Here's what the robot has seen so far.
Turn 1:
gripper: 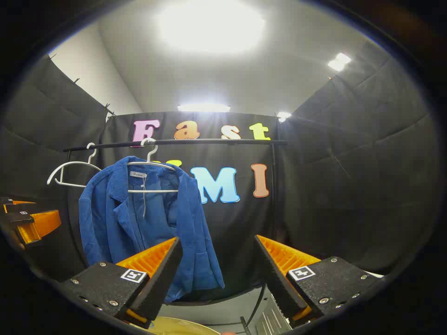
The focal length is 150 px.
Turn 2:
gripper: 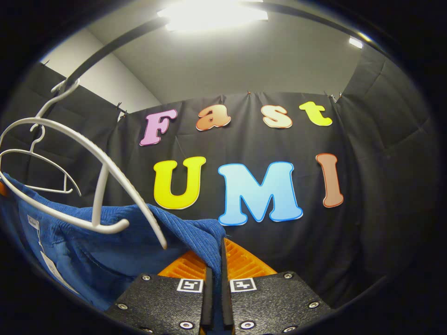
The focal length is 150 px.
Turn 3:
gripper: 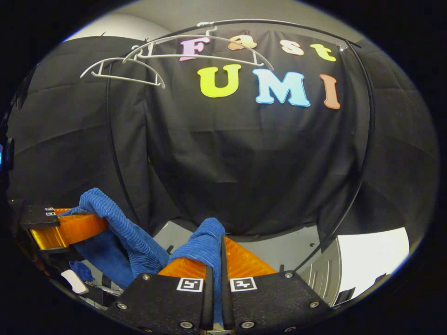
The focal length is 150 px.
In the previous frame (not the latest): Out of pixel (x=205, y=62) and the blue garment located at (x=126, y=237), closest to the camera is the blue garment located at (x=126, y=237).
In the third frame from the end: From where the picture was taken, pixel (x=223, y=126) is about 136.8 cm away.
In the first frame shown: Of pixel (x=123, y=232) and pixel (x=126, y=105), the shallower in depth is pixel (x=123, y=232).
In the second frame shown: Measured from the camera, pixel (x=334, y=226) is 50.2 cm away.
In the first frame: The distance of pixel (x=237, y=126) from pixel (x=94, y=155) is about 140.9 cm.
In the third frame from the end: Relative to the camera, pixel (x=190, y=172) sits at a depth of 112.3 cm.
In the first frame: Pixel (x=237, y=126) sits 138.8 cm from the camera.
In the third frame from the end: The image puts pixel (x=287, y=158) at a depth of 119.3 cm.
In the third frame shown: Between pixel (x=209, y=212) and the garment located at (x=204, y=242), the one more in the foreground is the garment located at (x=204, y=242).
